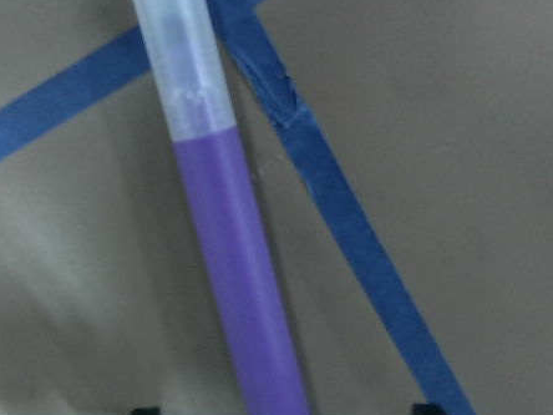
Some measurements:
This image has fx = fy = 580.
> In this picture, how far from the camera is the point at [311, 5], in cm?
13.9 cm or so.
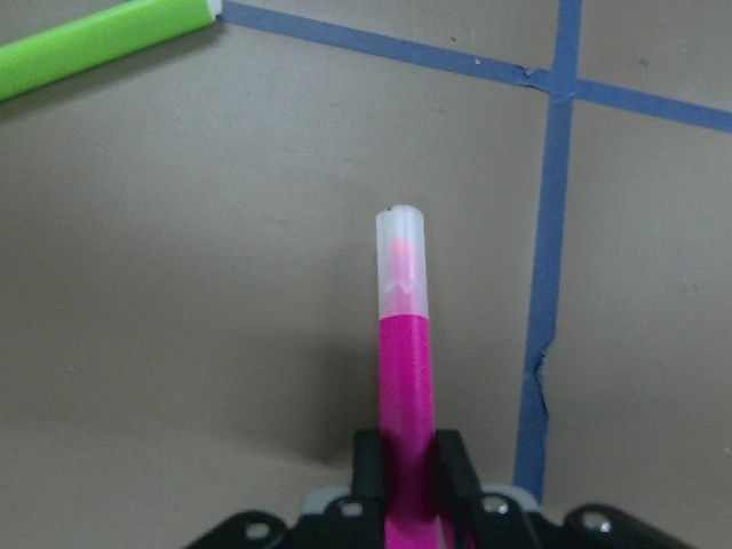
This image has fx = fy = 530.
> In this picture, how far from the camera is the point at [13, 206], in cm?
17.9 cm or so.
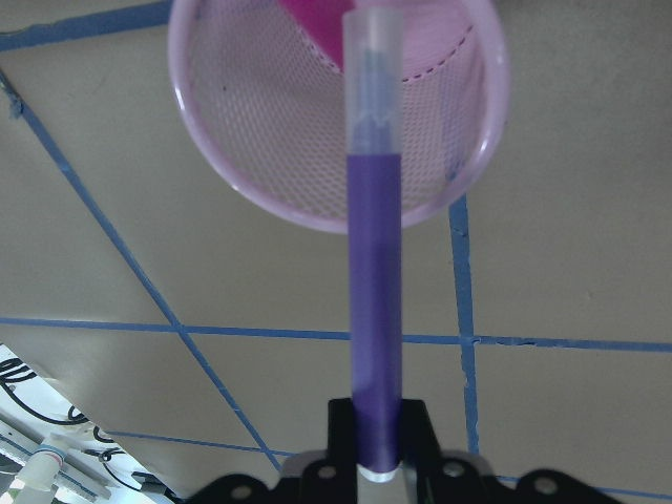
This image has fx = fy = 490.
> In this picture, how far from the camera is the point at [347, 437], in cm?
13.1 cm or so.
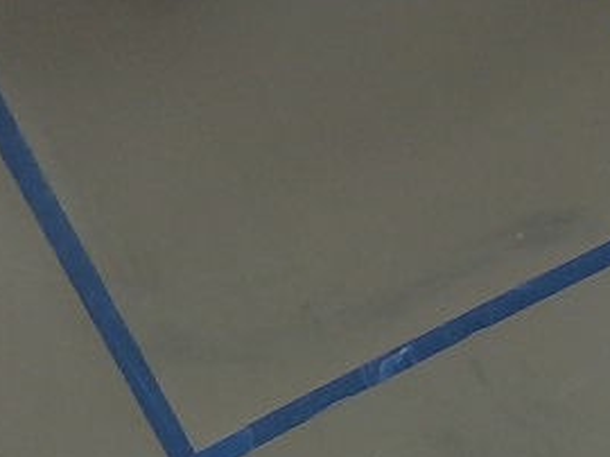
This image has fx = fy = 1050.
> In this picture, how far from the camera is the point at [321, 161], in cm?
40.9 cm or so.
